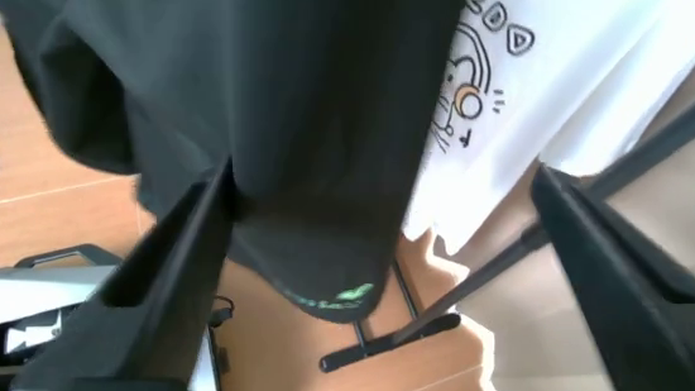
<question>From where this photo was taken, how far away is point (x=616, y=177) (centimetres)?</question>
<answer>Around 30.4 cm</answer>
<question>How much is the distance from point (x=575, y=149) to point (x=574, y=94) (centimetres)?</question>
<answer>Around 7.5 cm</answer>
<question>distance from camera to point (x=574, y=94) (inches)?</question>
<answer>Around 18.0 in</answer>
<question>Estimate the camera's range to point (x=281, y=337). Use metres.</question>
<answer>Around 1.060 m</answer>
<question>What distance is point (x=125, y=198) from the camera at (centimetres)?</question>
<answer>Around 119.6 cm</answer>
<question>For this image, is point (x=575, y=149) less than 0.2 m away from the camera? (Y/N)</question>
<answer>N</answer>
